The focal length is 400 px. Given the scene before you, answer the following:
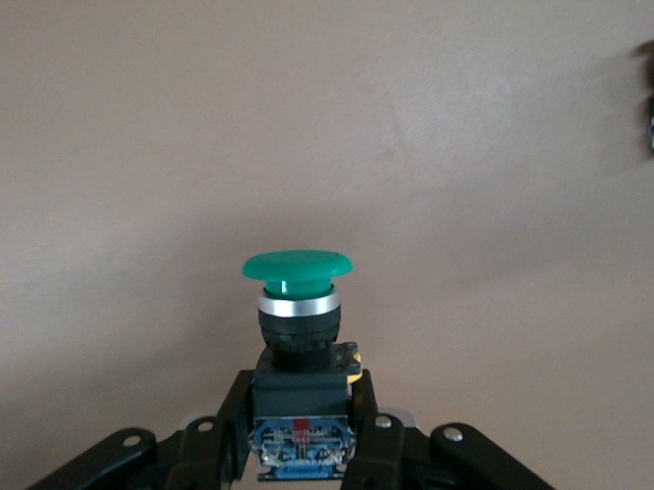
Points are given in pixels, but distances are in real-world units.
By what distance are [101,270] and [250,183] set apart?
129 mm

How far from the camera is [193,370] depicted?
0.999ft

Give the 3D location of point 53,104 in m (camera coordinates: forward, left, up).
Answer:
(0.273, 0.192, 0.099)

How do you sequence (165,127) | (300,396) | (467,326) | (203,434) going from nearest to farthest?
(203,434)
(300,396)
(165,127)
(467,326)

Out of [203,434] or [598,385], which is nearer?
[203,434]

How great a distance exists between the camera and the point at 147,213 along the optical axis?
286 millimetres

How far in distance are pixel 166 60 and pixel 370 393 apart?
0.841 feet

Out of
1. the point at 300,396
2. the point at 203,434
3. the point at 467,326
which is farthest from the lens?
the point at 467,326

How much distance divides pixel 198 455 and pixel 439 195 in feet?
0.778

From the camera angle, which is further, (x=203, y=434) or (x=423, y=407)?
(x=423, y=407)

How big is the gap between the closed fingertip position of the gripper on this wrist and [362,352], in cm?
14.7

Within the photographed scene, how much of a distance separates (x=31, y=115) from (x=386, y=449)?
12.45 inches

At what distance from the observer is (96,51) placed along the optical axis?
0.880 feet

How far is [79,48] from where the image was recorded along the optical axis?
26.8 cm

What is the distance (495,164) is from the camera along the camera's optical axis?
0.934 feet

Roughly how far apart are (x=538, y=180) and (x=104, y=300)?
33.3 centimetres

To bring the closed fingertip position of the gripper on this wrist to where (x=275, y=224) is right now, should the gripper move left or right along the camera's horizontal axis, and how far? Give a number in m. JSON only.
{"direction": "left", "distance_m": 0.028}

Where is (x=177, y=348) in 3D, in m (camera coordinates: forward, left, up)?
(0.302, 0.116, -0.078)

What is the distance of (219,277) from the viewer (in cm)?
29.4

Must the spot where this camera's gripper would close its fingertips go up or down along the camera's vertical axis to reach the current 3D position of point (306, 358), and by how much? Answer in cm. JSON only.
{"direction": "up", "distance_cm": 2.1}

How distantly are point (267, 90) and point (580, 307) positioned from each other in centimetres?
28.5

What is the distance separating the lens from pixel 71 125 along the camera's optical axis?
0.275 m

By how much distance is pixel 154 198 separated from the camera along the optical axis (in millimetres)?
284

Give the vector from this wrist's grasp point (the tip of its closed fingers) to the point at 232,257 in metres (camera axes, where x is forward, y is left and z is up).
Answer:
(0.128, 0.061, 0.052)

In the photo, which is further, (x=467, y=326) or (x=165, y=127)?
(x=467, y=326)

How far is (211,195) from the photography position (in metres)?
0.285

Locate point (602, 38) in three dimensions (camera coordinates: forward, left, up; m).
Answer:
(0.273, -0.190, 0.145)
